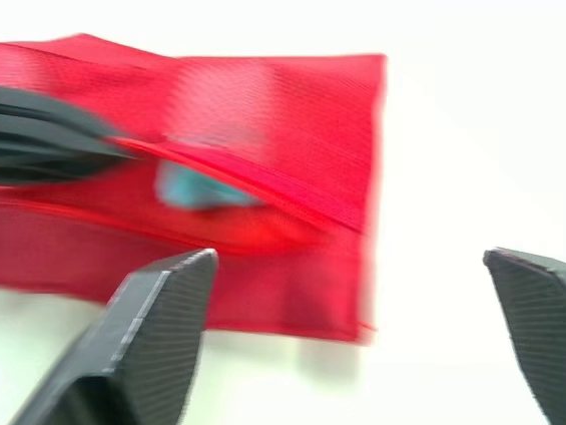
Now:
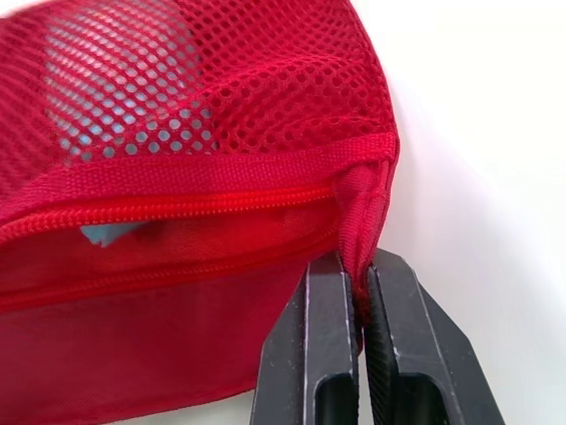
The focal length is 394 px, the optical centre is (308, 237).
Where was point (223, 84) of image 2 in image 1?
moved
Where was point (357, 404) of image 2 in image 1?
on the gripper
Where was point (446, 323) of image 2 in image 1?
on the gripper
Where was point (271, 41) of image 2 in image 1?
out of view
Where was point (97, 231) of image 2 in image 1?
moved
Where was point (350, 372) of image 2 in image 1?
on the gripper
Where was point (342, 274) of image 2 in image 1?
on the gripper
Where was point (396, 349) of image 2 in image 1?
on the gripper
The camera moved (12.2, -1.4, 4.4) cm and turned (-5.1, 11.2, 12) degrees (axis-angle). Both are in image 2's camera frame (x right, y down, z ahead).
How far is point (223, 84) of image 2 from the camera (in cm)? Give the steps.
In image 1: it moved, so can't triangulate
Depth: about 11.1 cm
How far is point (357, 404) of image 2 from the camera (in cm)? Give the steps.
In image 1: it moves with the camera, so can't triangulate
Depth: about 6.1 cm
